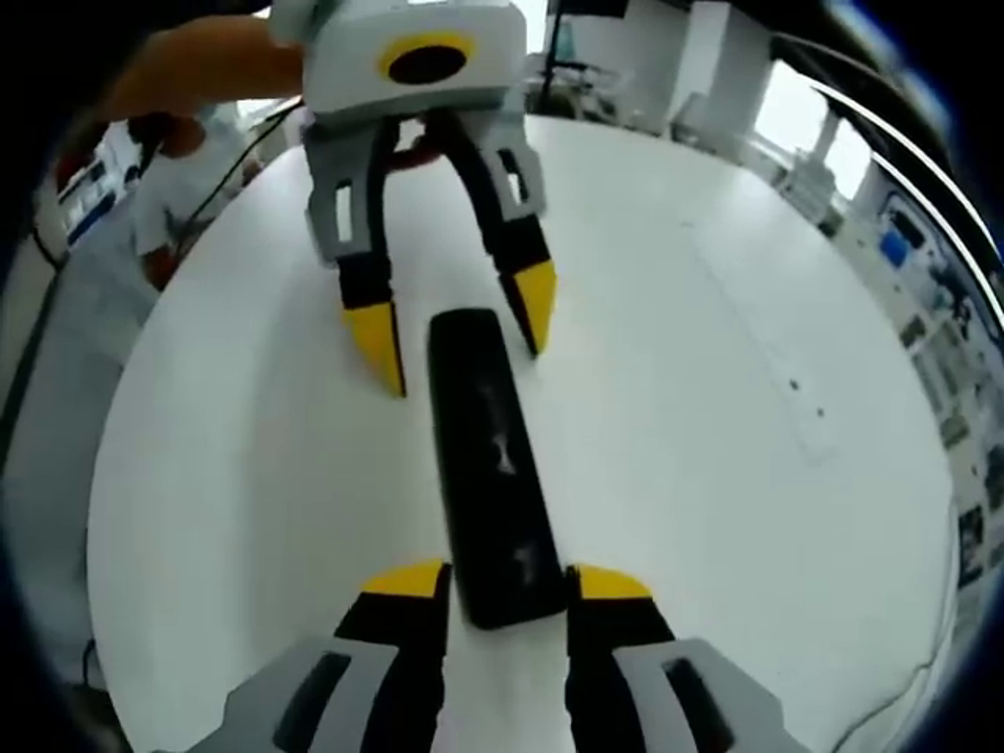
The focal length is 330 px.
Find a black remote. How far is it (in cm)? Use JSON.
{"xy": [510, 579], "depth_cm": 10.8}
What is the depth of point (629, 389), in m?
0.170
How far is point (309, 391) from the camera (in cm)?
16.0
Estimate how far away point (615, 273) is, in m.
0.220
